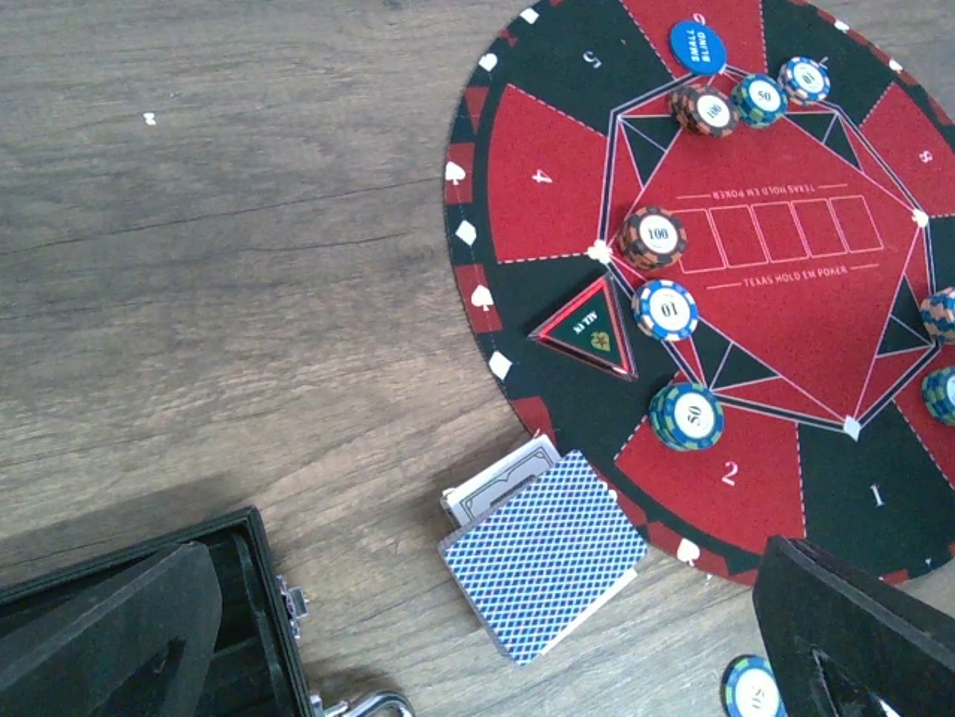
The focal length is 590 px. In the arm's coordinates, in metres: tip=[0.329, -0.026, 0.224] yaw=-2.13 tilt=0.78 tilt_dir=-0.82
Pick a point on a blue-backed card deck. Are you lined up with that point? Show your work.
Blue-backed card deck: pixel (539, 560)
Spot straight below the gripper: (383, 560)
Error right in the image: about 0.070 m
Error up in the image: about 0.000 m
Image right, in the arm's axes = (cos(yaw), sin(yaw)) = (cos(-2.13), sin(-2.13)) = (-0.531, -0.848)
Image up, in the arm's axes = (-sin(yaw), cos(yaw)) = (0.848, -0.531)
Move = error right * image right + error up * image up = 0.070 * (-0.531, -0.848) + 0.000 * (0.848, -0.531) = (-0.037, -0.059) m
Goal = tip + move = (0.329, -0.026) + (-0.037, -0.059) = (0.292, -0.085) m
Length of the move = sqrt((-0.037)^2 + (-0.059)^2) = 0.070 m
Lined up (within 0.02 m)? 0.070 >= 0.02, so no
